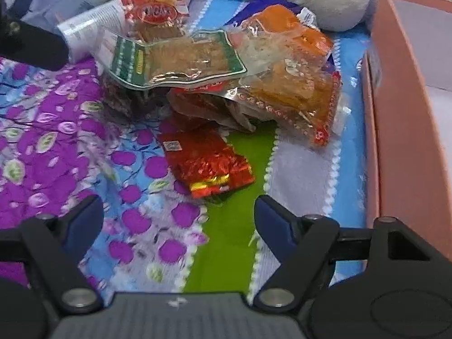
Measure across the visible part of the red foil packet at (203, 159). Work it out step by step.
Physical size ≈ 5.6 cm
Edges: (172, 172), (232, 148)
Apparent size = √((232 - 172)² + (172 - 148)²) = 65 px
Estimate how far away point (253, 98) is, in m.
0.285
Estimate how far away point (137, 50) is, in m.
0.341
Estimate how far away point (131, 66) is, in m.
0.312
